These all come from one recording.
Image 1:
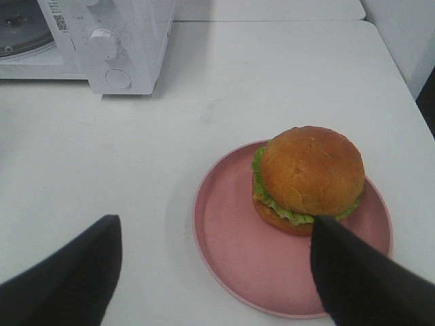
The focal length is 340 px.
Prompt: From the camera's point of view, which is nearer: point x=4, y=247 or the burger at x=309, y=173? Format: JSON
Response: {"result": "burger at x=309, y=173"}

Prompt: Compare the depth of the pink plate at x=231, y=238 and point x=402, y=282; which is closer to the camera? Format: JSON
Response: {"result": "point x=402, y=282"}

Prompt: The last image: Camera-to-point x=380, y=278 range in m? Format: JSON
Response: {"result_m": 0.080}

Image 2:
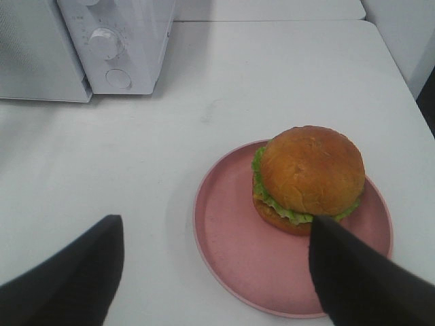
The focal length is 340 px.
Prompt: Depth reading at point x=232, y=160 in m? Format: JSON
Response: {"result_m": 0.428}

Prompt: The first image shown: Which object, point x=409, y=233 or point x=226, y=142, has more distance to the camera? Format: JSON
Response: {"result": "point x=226, y=142"}

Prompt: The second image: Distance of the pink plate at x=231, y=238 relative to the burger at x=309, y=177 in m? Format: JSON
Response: {"result_m": 0.121}

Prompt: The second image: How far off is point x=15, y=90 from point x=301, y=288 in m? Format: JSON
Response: {"result_m": 0.497}

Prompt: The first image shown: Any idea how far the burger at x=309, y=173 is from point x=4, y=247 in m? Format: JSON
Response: {"result_m": 0.341}

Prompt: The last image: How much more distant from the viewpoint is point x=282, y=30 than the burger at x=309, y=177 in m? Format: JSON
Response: {"result_m": 0.364}

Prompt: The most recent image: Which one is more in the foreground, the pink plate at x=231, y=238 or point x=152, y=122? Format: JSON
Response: {"result": "pink plate at x=231, y=238"}

